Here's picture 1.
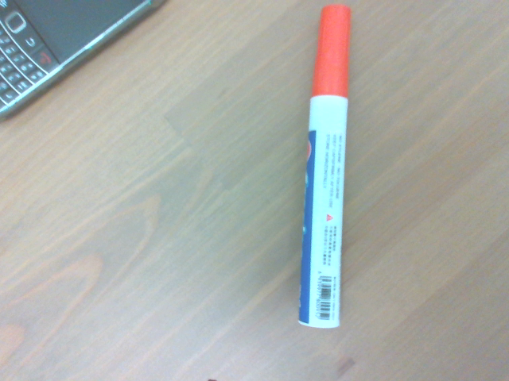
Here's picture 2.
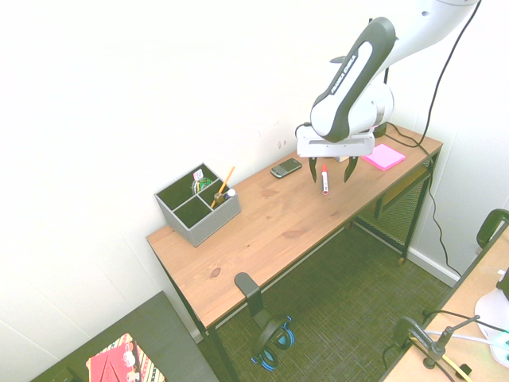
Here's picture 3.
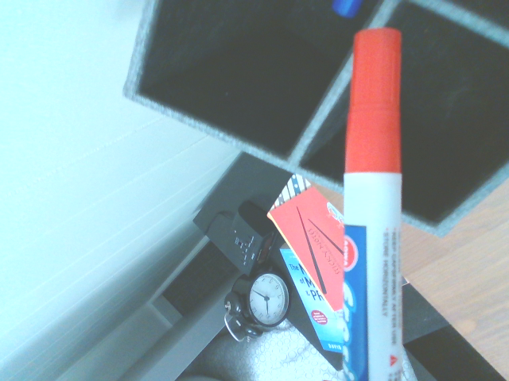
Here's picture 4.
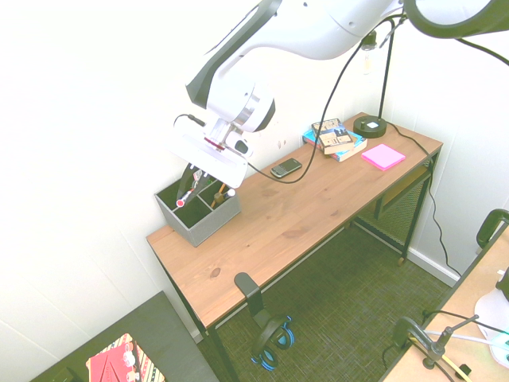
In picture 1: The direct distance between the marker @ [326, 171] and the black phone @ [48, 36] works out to 132 millimetres.
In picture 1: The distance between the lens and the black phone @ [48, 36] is 209 millimetres.
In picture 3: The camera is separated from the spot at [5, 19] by 172 millimetres.
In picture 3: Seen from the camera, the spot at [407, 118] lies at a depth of 262 millimetres.
